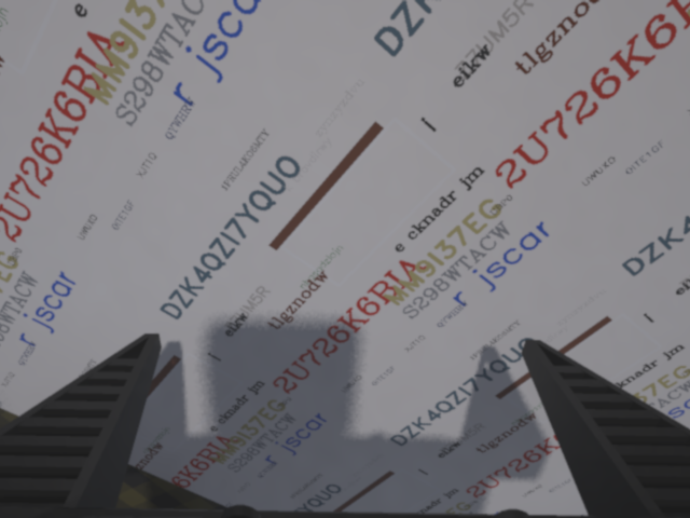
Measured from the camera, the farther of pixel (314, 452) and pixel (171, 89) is pixel (314, 452).
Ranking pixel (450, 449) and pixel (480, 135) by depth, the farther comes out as pixel (450, 449).
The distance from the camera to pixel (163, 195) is 4.4 inches.
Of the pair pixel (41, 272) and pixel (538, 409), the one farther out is pixel (538, 409).
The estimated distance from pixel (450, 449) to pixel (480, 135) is 4.2 inches.
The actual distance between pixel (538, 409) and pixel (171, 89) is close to 5.6 inches.
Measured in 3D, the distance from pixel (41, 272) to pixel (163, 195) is 1.6 inches.
